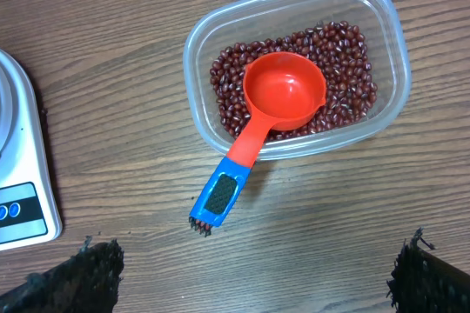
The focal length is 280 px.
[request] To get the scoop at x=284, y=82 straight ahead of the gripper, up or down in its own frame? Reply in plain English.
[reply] In the gripper's own frame, the vertical direction toward the scoop at x=284, y=82 is up.
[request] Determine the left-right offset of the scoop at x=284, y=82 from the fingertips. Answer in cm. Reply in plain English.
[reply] The sideways correction needed to align the end effector with the scoop at x=284, y=82 is 1.9 centimetres to the right.
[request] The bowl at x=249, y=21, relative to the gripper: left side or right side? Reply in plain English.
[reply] Relative to the end effector, the bowl at x=249, y=21 falls on the left.
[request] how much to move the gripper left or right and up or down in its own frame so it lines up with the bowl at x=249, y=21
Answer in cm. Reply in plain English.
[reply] Aligning the claw with the bowl at x=249, y=21 in the gripper's own frame takes 1.0 centimetres to the left and 7.5 centimetres up.
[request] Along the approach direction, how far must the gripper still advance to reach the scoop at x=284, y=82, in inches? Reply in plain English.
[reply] To be level with the scoop at x=284, y=82, the gripper must still advance 6.9 inches.
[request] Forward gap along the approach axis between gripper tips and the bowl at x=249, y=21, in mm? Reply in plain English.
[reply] The forward offset of the bowl at x=249, y=21 from the gripper's fingertips along the tool axis is 172 millimetres.
